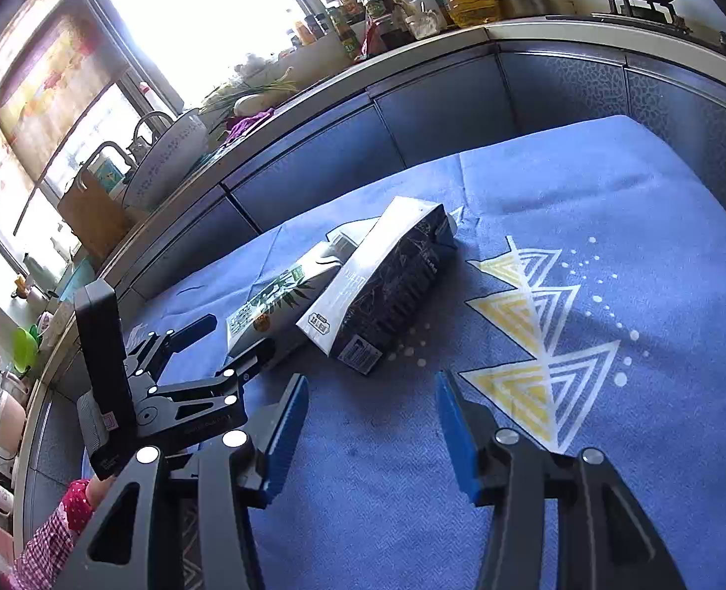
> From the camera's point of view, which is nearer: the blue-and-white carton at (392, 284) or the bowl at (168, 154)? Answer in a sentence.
Looking at the blue-and-white carton at (392, 284) and the bowl at (168, 154), the camera sits closer to the blue-and-white carton.
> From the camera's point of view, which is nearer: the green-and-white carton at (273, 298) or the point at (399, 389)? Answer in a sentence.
Looking at the green-and-white carton at (273, 298) and the point at (399, 389), the camera sits closer to the point at (399, 389).
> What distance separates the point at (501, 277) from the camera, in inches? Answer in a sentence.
From the viewpoint of this photo, the point at (501, 277) is 7.4 in away.
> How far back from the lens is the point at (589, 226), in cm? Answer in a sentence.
The distance between the lens and the point at (589, 226) is 17.4 cm.
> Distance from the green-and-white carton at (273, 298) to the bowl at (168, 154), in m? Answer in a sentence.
The real-world distance between the bowl at (168, 154) and the green-and-white carton at (273, 298) is approximately 0.653 m.
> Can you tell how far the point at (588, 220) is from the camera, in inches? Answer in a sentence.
In camera coordinates, the point at (588, 220) has a depth of 7.0 in.
